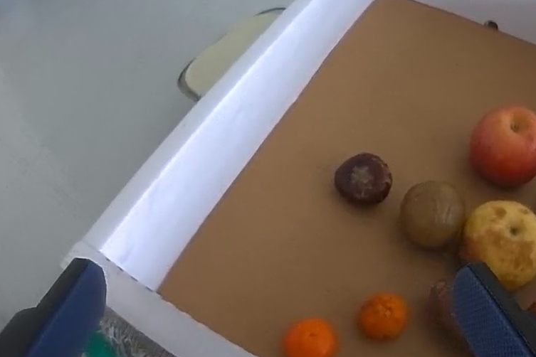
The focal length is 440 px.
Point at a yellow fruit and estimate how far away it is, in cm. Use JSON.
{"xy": [505, 236], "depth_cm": 25.3}
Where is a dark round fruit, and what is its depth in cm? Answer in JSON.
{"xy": [362, 178], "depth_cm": 31.9}
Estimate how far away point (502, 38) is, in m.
0.454
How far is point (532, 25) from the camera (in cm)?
43.2
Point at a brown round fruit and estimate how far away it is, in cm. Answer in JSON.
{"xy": [430, 208], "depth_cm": 28.7}
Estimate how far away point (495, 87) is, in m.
0.405
